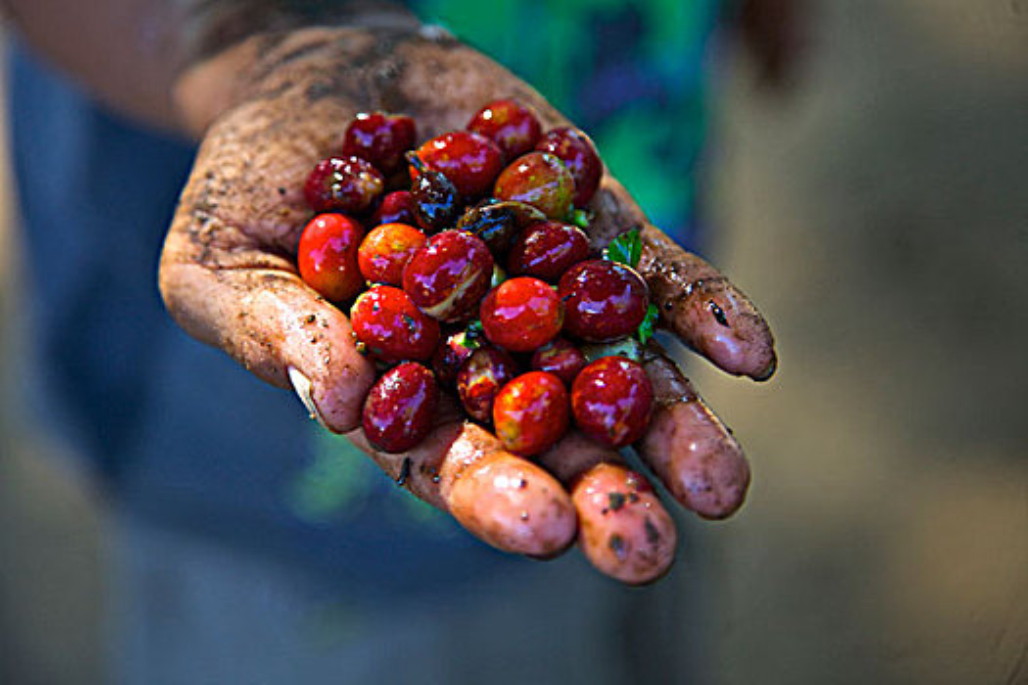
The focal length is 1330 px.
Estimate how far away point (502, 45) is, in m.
0.296
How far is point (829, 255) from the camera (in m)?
0.253
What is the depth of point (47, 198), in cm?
29.2
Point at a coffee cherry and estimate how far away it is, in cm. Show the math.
Pixel: (449, 276)
Opposite edges: (421, 310), (478, 239)
Size in pixels = √((478 − 421)² + (310 − 239)²) = 91 px
Real size ≈ 1.5 cm
Distance from the camera = focal length × real size / size in pixels = 1330 × 1.5 / 91 = 21.9 cm
